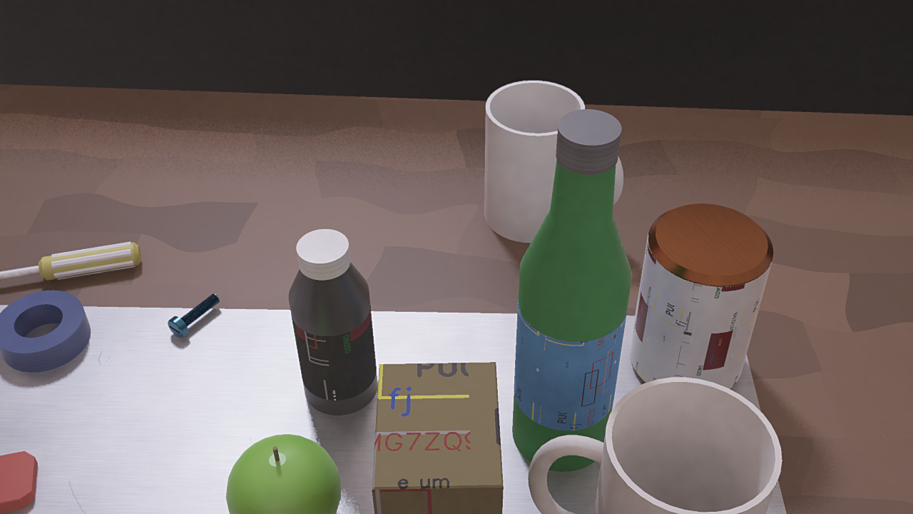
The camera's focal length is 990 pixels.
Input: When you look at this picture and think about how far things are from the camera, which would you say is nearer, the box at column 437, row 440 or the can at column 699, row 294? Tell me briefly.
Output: Looks like the box.
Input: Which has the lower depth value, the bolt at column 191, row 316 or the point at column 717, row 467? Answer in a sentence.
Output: The point at column 717, row 467 is the nearer one.
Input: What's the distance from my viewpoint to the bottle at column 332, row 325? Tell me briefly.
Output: 0.578 meters from the camera.
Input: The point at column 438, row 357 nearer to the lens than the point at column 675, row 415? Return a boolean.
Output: False
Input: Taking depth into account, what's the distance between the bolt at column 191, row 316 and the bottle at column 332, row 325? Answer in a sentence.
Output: It's about 0.155 meters.
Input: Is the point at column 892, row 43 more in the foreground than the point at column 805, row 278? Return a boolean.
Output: False
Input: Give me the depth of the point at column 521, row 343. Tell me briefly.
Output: Maybe 0.550 meters.
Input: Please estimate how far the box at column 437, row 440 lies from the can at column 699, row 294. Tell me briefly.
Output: About 0.197 meters.
